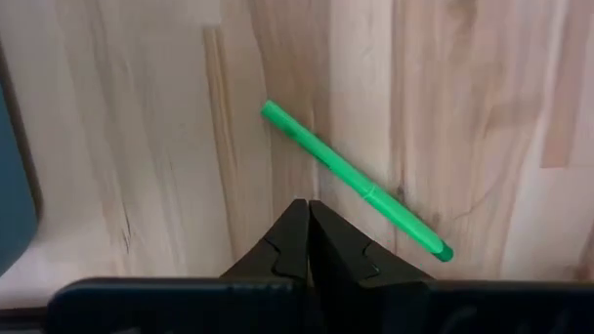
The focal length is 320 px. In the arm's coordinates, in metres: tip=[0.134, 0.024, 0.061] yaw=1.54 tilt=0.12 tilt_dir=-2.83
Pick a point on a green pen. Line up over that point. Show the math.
Green pen: pixel (386, 205)
Where the gripper would land: (306, 161)
Offset right in the image ~ 0.045 m
Offset up in the image ~ -0.024 m
Image right, in the arm's axes = (cos(yaw), sin(yaw)) = (cos(1.54), sin(1.54)) = (0.031, 1.000)
Image up, in the arm's axes = (-sin(yaw), cos(yaw)) = (-1.000, 0.031)
Move = offset right * image right + offset up * image up = 0.045 * (0.031, 1.000) + (-0.024) * (-1.000, 0.031) = (0.025, 0.044) m
Target = tip + move = (0.134, 0.024) + (0.025, 0.044) = (0.159, 0.068) m
Distance to move = sqrt(0.025**2 + 0.044**2) = 0.051 m
Lined up already (within 0.02 m)? 0.051 >= 0.02, so no
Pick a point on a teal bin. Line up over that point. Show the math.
Teal bin: pixel (2, 213)
Where the gripper would land: (306, 161)
Offset right in the image ~ -0.163 m
Offset up in the image ~ -0.021 m
Image right, in the arm's axes = (cos(yaw), sin(yaw)) = (cos(1.54), sin(1.54)) = (0.031, 1.000)
Image up, in the arm's axes = (-sin(yaw), cos(yaw)) = (-1.000, 0.031)
Move = offset right * image right + offset up * image up = -0.163 * (0.031, 1.000) + (-0.021) * (-1.000, 0.031) = (0.016, -0.164) m
Target = tip + move = (0.134, 0.024) + (0.016, -0.164) = (0.150, -0.140) m
Distance to move = sqrt(0.016**2 + (-0.164)**2) = 0.165 m
Lined up already (within 0.02 m)? 0.165 >= 0.02, so no
